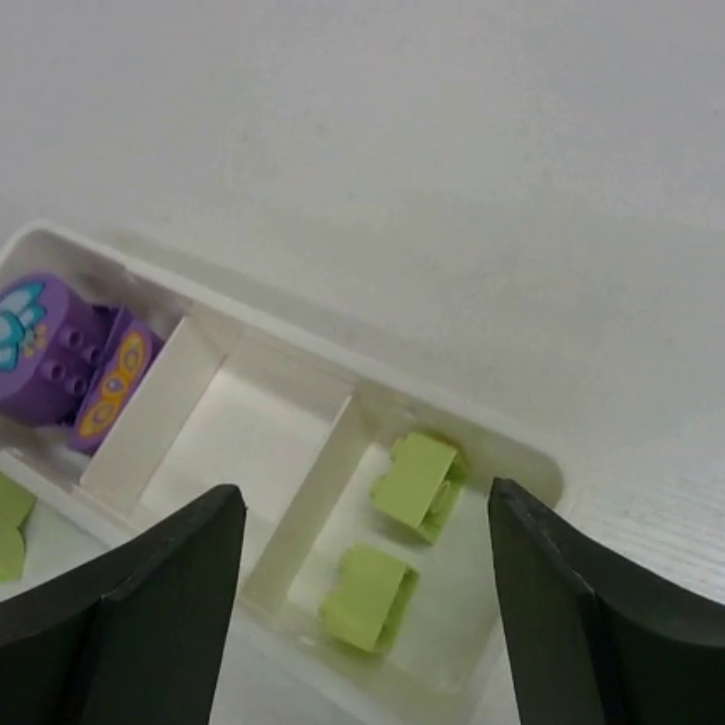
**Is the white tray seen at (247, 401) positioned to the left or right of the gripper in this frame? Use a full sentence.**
The white tray lies to the gripper's left.

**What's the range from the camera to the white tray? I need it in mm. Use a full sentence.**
Seen from the camera, the white tray lies at a depth of 301 millimeters.

